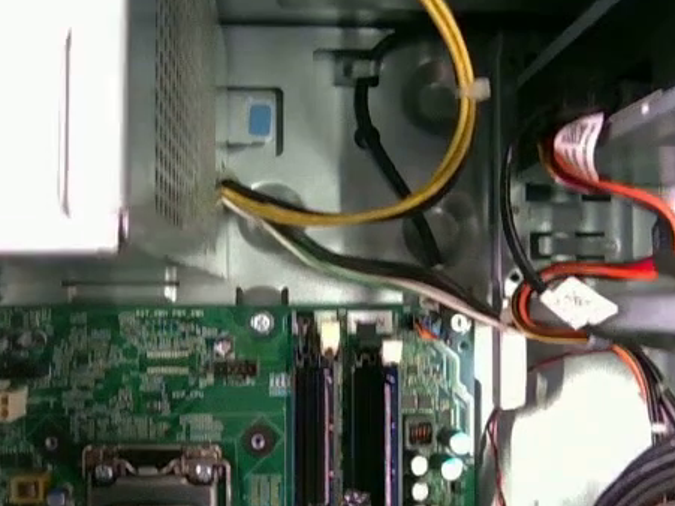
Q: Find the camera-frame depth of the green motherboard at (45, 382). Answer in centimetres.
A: approx. 20.6 centimetres
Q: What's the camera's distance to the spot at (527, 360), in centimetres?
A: approx. 23.8 centimetres
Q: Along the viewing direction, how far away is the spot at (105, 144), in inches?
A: approx. 2.9 inches
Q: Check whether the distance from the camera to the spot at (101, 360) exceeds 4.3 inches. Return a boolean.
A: true
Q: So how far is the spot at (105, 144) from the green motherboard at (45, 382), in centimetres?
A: approx. 16.3 centimetres
